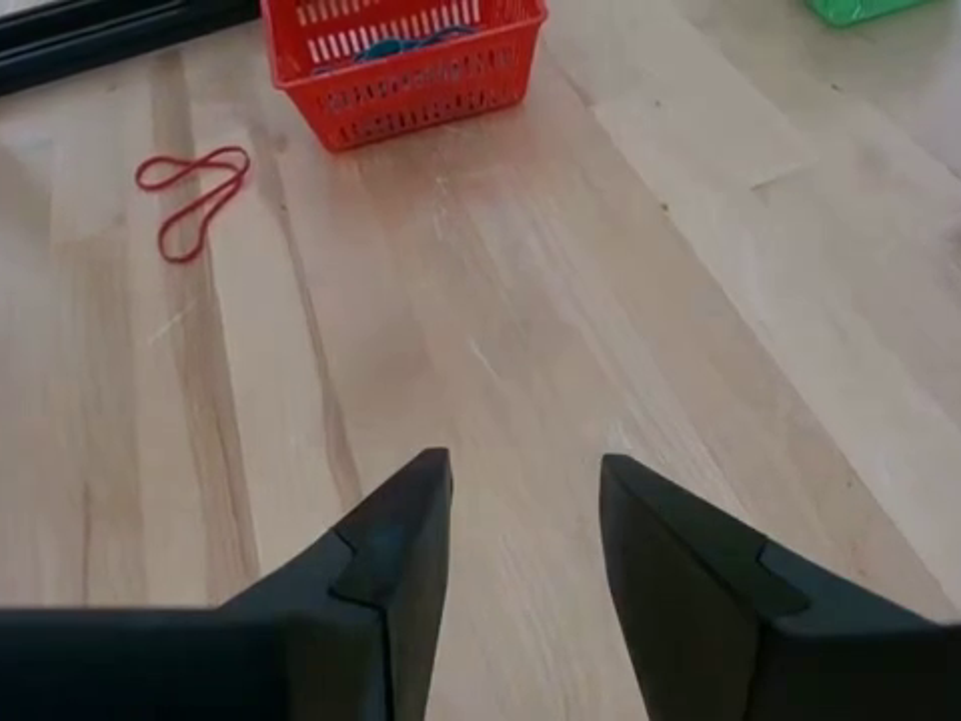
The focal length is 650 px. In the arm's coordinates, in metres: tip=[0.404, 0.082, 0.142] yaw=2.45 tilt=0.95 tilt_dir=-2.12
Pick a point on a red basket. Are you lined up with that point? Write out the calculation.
Red basket: at (367, 101)
Spot straight below the gripper: (578, 641)
Error right in the image ≈ -0.090 m
Error up in the image ≈ 0.275 m
Image right, in the arm's axes = (cos(yaw), sin(yaw)) = (cos(2.45), sin(2.45)) = (-0.770, 0.638)
Image up, in the arm's axes = (-sin(yaw), cos(yaw)) = (-0.638, -0.770)
Move = error right * image right + error up * image up = -0.090 * (-0.770, 0.638) + 0.275 * (-0.638, -0.770) = (-0.106, -0.269) m
Goal = tip + move = (0.404, 0.082) + (-0.106, -0.269) = (0.298, -0.187) m
Length of the move = sqrt((-0.106)^2 + (-0.269)^2) = 0.289 m
Lined up (within 0.02 m)? 0.289 >= 0.02, so no
